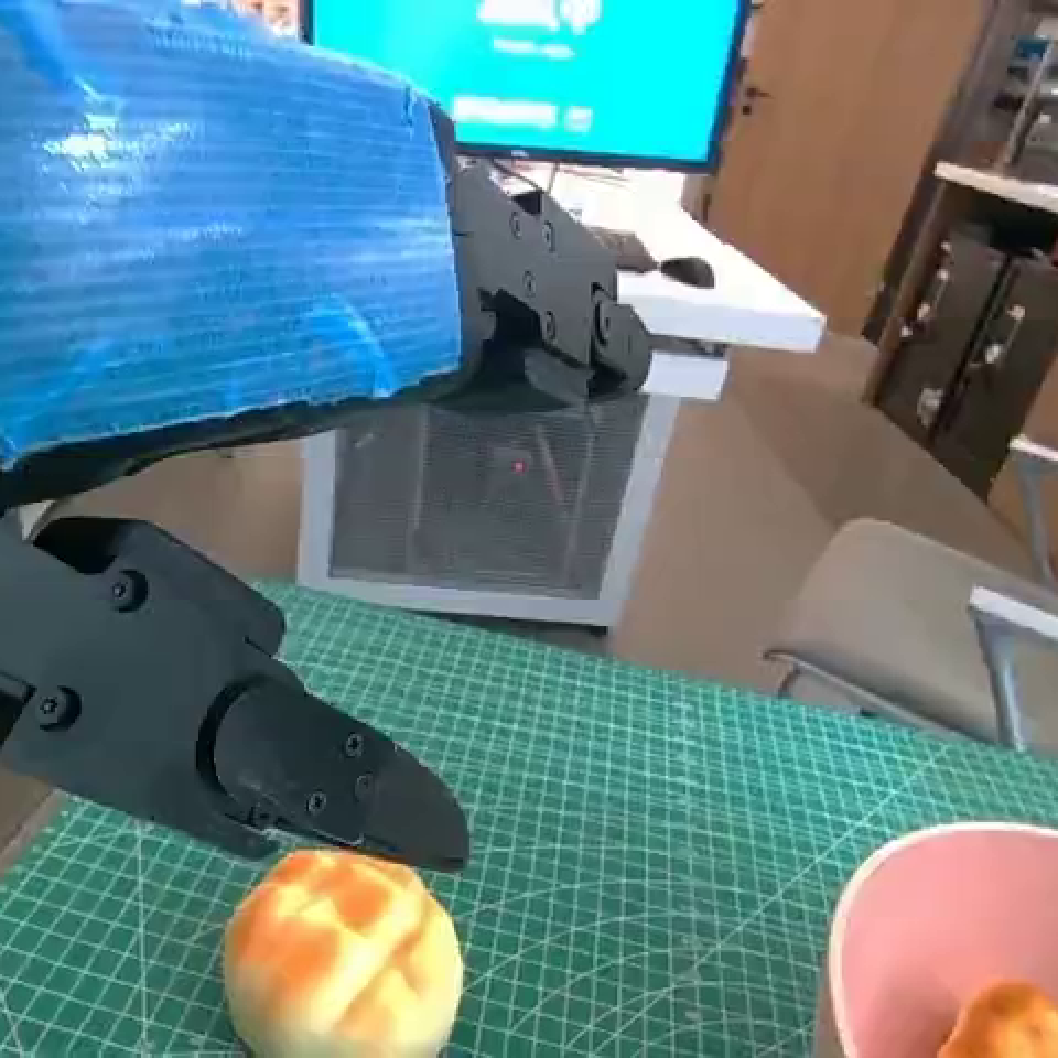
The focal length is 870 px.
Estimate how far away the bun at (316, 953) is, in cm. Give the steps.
Real size ≈ 7.8 cm
Opposite edges: (223, 953), (461, 953)
Apparent size = 461 − 223 = 238 px
Distance from the camera = focal length × real size ÷ apparent size = 870 × 7.8 ÷ 238 = 28.5 cm
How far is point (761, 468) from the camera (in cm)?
275.5
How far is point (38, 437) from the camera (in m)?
0.06
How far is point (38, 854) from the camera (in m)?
0.33
